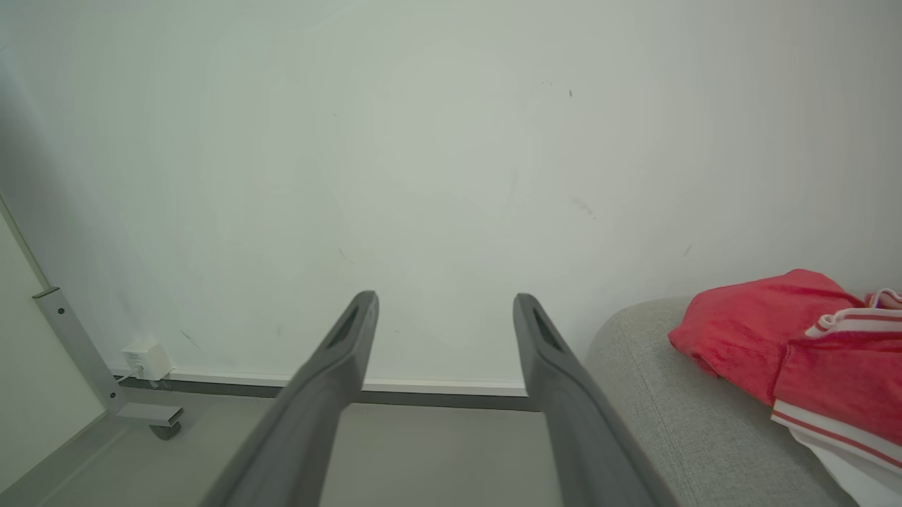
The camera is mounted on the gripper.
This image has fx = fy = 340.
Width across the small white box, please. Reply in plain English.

The small white box has a width of 100 millimetres.

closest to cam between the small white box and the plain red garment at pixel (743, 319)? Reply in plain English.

Comparing the small white box and the plain red garment at pixel (743, 319), the smaller distance from the camera belongs to the plain red garment.

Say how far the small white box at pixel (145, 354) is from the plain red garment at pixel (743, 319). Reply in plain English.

The straight-line distance between the small white box at pixel (145, 354) and the plain red garment at pixel (743, 319) is 1147 millimetres.

